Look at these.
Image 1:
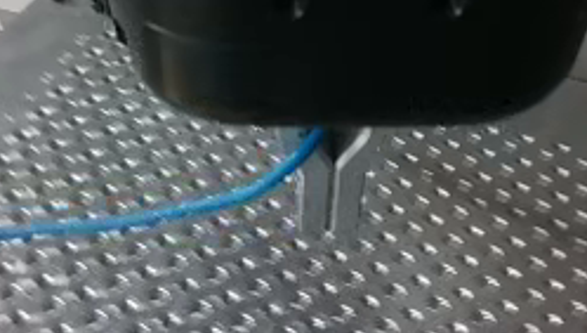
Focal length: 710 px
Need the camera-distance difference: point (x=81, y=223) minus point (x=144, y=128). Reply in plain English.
Depth difference is -5.6cm.
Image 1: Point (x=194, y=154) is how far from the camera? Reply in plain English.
Close to 38.4cm.
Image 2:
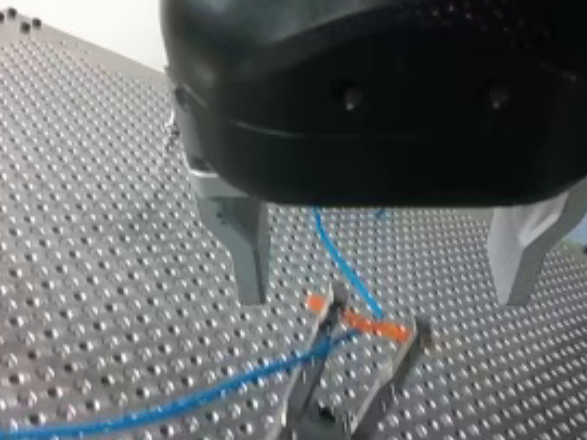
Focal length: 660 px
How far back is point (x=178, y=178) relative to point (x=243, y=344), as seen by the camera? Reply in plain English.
Roughly 16.8cm.
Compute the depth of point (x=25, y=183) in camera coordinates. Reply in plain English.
It's roughly 50.5cm from the lens.
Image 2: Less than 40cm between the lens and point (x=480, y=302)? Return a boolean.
False
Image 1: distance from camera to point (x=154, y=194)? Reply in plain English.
I'd estimate 36.1cm.
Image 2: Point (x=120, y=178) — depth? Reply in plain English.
56.0cm.
